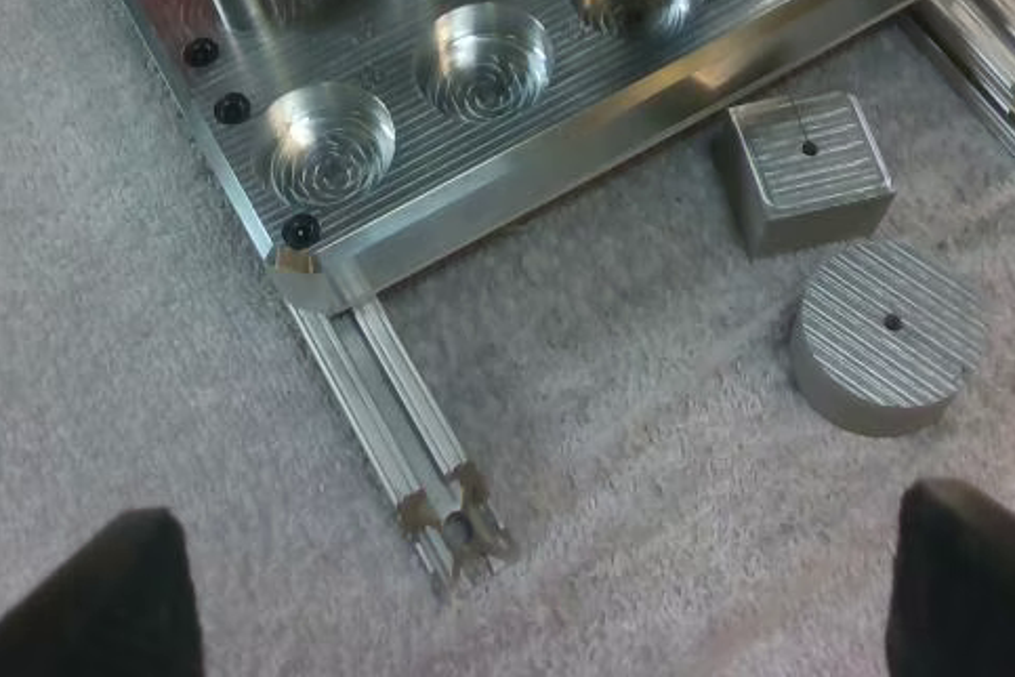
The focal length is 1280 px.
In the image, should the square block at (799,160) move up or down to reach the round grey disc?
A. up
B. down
B
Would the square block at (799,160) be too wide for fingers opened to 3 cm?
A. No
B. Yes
B
